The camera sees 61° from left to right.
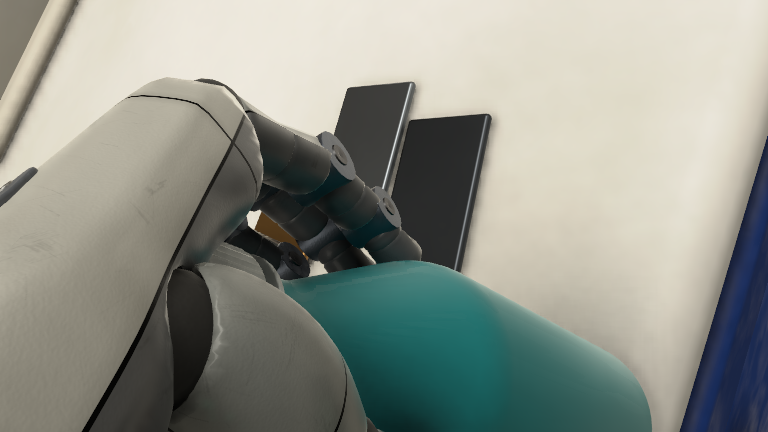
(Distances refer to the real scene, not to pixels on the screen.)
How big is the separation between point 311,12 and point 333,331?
434 millimetres

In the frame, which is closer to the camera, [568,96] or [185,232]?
[185,232]

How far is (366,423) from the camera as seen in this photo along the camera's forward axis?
0.399 ft

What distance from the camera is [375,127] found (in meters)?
0.44

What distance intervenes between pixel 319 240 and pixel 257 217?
0.953 feet

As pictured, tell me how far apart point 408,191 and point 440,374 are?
0.809 ft

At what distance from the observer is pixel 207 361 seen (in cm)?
9.5

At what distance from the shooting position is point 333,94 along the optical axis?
485 millimetres

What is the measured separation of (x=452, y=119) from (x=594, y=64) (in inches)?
3.45

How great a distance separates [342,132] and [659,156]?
0.699 ft

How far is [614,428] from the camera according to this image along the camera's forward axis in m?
0.23

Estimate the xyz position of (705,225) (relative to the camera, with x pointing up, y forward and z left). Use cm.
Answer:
(-0.4, 30.6, -15.0)

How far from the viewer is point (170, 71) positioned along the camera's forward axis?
0.64 meters

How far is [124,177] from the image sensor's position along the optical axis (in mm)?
100

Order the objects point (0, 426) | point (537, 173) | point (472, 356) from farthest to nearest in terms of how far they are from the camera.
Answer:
1. point (537, 173)
2. point (472, 356)
3. point (0, 426)

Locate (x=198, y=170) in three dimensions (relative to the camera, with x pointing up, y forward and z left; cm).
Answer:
(0.8, 11.2, 3.2)

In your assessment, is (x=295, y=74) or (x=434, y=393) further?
(x=295, y=74)

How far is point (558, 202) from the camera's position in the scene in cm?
34.8

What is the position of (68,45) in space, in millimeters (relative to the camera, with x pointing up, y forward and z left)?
(211, 810, 390)

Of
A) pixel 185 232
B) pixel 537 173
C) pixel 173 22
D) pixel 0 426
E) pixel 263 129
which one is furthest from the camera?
pixel 173 22

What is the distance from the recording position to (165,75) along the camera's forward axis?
2.106 feet

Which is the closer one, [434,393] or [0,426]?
[0,426]

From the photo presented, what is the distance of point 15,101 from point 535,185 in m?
0.71
